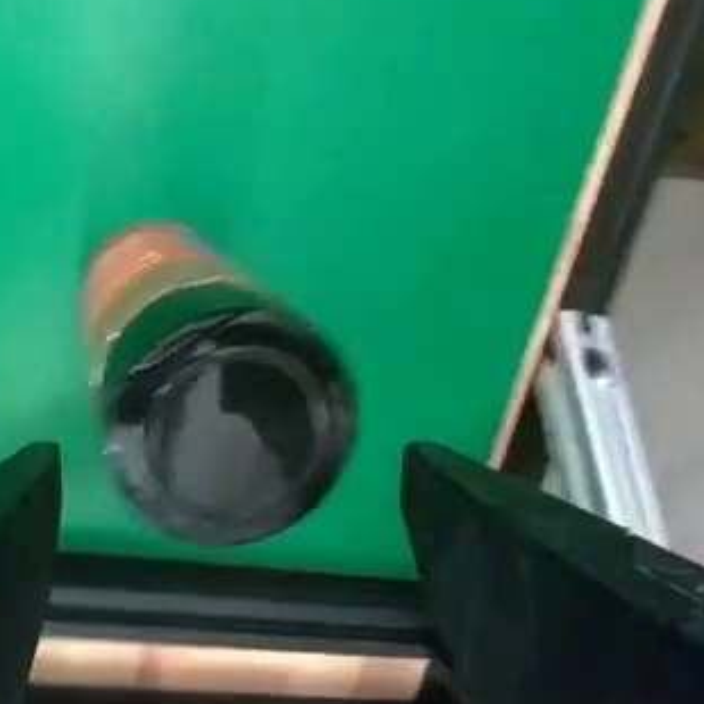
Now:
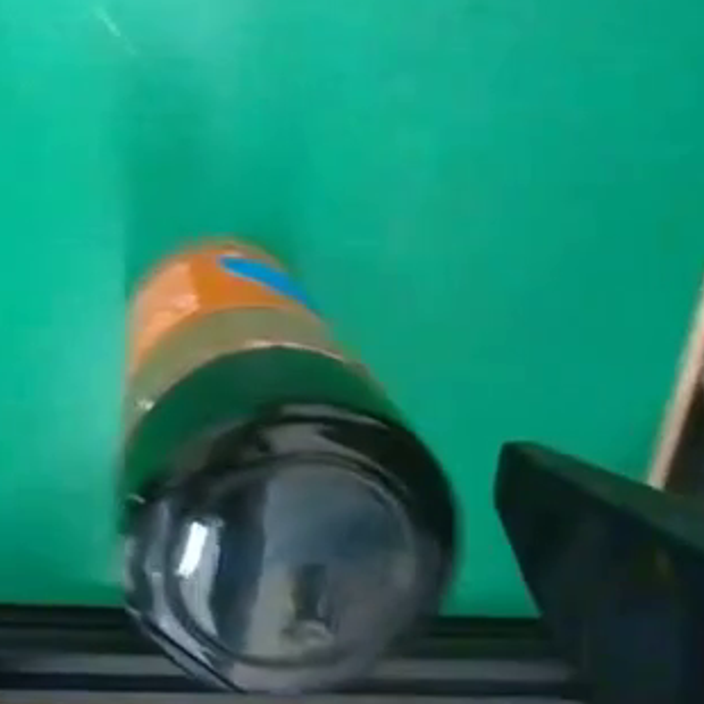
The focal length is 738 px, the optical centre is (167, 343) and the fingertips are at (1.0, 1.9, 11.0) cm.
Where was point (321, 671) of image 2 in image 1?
[238, 525]
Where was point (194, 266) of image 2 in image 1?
[148, 236]
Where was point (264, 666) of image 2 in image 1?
[197, 515]
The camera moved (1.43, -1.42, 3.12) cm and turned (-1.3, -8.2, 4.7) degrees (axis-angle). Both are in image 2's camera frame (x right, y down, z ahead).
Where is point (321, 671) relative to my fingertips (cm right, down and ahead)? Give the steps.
In image 1: (238, 525)
Lens distortion: small
Without the rotation = (238, 525) rotated by (1.3, 8.2, -4.7) degrees = (361, 501)
Parallax in y = 501 - 671 = -170 px
Pixels from centre = 501 - 343 = 158 px
Depth = (focal length * move down - pixels from centre * move ahead) / parallax = (738 * (-1.42) - 158 * 3.12) / (-170) = (-1047.96 - 492.96) / (-170) = -1540.92 / (-170) = 9.1 cm
Right of the camera = (x - centre x) * depth / focal length = (321 - 167) * 9.1 / 738 = 1.9 cm
Down from the camera = (y - centre y) * depth / focal length = (671 - 343) * 9.1 / 738 = 4.0 cm
From the fingertips = (right, down, depth) - fingertips = (1.9, 4.0, 9.1) - (1.0, 1.9, 11.0) = (0.9, 2.1, -1.9) cm
Between the fingers? maybe
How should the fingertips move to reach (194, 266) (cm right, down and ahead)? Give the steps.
In image 1: (148, 236)
Lens distortion: small
Without the rotation = (148, 236) rotated by (1.3, 8.2, -4.7) degrees = (245, 216)
Parallax in x = 245 - 194 = 51 px
Pixels from centre = 245 - 167 = 78 px
Depth = (focal length * move right - pixels from centre * move ahead) / parallax = (738 * 1.43 - 78 * 3.12) / 51 = (1055.34 - 243.36) / 51 = 811.98 / 51 = 15.9 cm
Right of the camera = (x - centre x) * depth / focal length = (194 - 167) * 15.9 / 738 = 0.6 cm
Down from the camera = (y - centre y) * depth / focal length = (266 - 343) * 15.9 / 738 = -1.7 cm
From the fingertips = (right, down, depth) - fingertips = (0.6, -1.7, 15.9) - (1.0, 1.9, 11.0) = (-0.4, -3.6, 4.9) cm
Between the fingers? no
